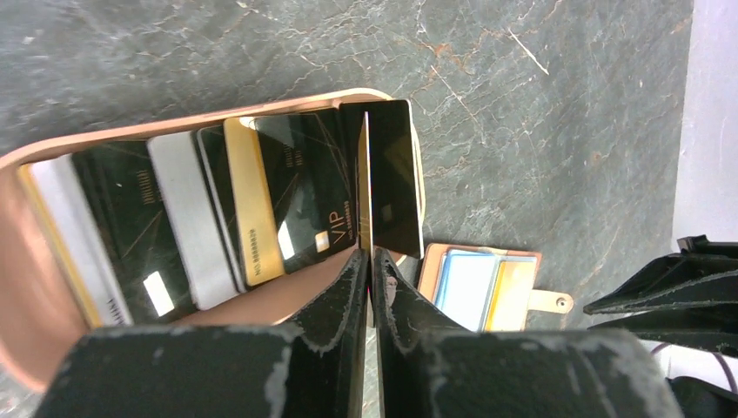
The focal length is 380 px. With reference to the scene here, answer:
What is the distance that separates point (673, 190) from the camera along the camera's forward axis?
58.0 cm

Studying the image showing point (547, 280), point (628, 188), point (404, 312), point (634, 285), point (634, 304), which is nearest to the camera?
point (404, 312)

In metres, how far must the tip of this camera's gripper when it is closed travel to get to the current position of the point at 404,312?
0.07

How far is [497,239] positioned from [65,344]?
0.30 meters

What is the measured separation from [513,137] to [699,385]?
1.240 ft

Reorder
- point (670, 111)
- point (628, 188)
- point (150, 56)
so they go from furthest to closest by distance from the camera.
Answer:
point (670, 111) → point (628, 188) → point (150, 56)

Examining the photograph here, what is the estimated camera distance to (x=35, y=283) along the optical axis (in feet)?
0.48

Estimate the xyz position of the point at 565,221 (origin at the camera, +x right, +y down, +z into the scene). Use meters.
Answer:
(0.204, 0.012, 0.402)

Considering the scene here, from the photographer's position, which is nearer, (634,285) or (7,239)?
(7,239)

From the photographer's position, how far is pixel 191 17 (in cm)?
17.2

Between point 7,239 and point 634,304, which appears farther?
point 634,304

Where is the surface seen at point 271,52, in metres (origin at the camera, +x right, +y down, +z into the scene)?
(-0.054, -0.082, 0.196)

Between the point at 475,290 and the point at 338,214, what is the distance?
0.481 ft

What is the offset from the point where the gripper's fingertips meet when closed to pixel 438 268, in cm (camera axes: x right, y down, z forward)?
(5.0, 2.6, 13.6)

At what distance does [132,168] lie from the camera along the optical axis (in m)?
0.16

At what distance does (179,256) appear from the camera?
174 millimetres

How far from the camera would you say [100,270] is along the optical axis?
0.16m

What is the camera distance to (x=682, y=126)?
1.819ft

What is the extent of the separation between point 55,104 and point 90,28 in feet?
0.11

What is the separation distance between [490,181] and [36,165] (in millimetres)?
286

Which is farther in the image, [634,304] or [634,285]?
[634,285]

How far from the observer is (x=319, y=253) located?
0.22 metres

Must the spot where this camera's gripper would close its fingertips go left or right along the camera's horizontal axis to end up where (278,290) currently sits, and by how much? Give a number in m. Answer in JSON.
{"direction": "left", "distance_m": 0.049}

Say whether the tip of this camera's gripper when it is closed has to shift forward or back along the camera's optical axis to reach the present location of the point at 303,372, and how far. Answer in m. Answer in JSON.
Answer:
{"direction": "back", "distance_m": 0.112}

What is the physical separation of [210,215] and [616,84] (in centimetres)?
44.3

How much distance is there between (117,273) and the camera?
0.16 meters

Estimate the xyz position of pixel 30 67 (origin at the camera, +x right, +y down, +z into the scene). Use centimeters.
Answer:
(-13.3, -5.5, 14.5)
